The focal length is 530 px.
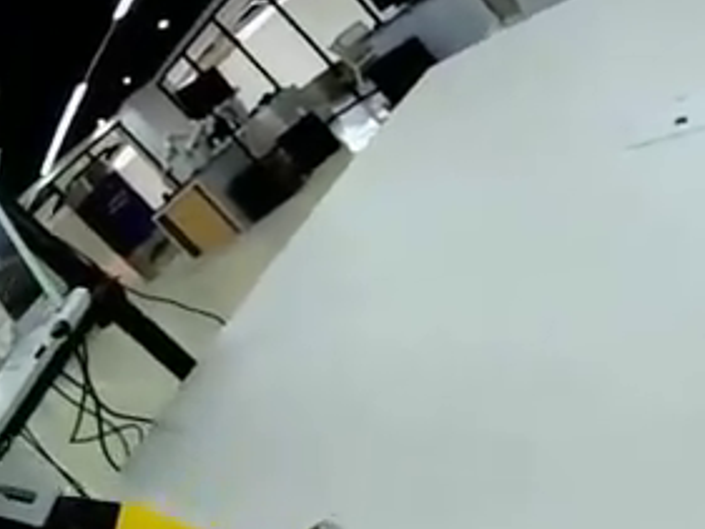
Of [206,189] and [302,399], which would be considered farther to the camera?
[206,189]

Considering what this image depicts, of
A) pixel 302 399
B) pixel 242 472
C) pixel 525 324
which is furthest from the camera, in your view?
pixel 302 399

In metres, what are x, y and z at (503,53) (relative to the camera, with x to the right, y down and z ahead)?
(0.239, -0.334, 0.766)

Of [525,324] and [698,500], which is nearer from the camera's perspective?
[698,500]

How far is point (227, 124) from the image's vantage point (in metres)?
5.22

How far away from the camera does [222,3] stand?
5.52 metres

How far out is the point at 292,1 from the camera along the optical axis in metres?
5.54

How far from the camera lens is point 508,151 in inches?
17.90

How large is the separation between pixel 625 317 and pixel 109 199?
5853 mm

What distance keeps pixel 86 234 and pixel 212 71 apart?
2.17 meters

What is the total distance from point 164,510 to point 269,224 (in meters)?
4.26

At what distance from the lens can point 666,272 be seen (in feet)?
0.73

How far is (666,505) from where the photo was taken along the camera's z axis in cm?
14.1

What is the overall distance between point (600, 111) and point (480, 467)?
1.063 ft

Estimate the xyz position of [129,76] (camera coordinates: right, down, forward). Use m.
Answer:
(-2.516, -2.340, 5.660)

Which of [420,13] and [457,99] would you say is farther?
[420,13]

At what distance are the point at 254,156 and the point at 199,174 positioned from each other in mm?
565

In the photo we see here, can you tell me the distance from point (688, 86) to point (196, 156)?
17.627ft

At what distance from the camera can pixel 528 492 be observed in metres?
0.18

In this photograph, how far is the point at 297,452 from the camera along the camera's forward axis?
0.30 metres

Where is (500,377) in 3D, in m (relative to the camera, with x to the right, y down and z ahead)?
(0.072, 0.052, 0.246)

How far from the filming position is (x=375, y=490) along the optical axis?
23.7cm

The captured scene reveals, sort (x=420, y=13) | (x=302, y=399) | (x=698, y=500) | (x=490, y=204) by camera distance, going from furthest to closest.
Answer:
(x=420, y=13)
(x=490, y=204)
(x=302, y=399)
(x=698, y=500)
